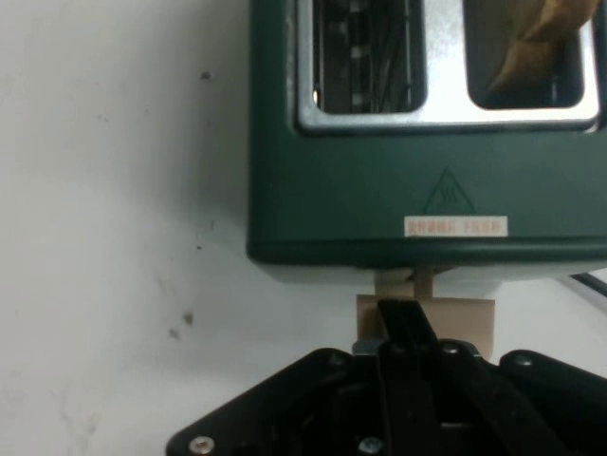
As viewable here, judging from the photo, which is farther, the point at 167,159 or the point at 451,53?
the point at 167,159

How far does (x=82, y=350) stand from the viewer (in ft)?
1.05

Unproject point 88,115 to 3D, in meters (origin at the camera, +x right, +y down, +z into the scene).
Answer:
(-0.126, -0.065, 0.338)

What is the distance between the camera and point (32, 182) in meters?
0.33

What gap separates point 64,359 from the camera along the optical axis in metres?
0.32

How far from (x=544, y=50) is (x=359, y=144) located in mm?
71

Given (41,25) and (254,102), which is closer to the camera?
(254,102)

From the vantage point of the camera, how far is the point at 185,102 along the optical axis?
0.34 m

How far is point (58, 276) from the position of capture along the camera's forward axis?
32.5 cm

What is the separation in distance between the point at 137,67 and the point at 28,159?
0.269ft

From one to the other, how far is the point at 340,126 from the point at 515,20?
69 millimetres

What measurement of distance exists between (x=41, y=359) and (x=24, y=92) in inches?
6.11

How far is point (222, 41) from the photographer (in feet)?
1.12

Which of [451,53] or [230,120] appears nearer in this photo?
[451,53]

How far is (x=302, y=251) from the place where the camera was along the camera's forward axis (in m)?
0.17

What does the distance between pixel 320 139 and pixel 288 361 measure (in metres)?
0.17

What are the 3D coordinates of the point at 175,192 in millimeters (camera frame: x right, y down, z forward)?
(-74, -20, 330)

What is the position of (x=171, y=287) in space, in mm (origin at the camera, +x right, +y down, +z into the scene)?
(-75, 34, 322)

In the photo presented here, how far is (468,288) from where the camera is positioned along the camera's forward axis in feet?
1.04

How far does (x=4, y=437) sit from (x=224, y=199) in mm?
174

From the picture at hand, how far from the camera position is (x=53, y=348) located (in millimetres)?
319
